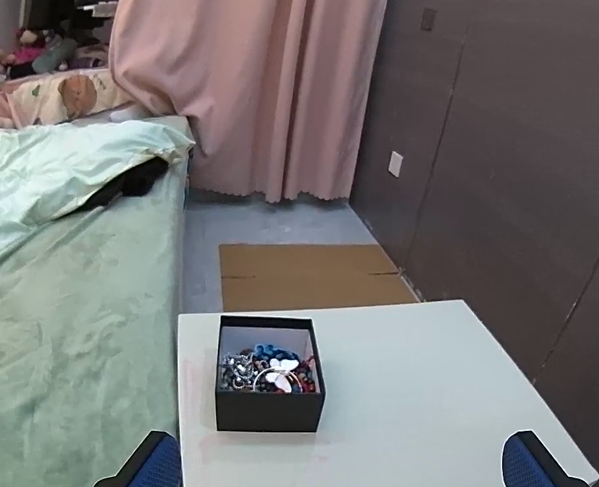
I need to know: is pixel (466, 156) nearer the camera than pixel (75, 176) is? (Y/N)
N
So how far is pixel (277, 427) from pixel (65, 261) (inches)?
Straight line: 18.6 inches.
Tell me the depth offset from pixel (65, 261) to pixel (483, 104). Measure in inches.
It's 18.4 inches deeper.
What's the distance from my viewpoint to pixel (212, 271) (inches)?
Somewhere near 57.0 inches.
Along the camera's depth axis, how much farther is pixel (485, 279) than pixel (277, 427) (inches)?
27.3 inches, approximately.
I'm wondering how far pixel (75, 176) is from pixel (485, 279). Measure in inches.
Somewhere around 41.9 inches.
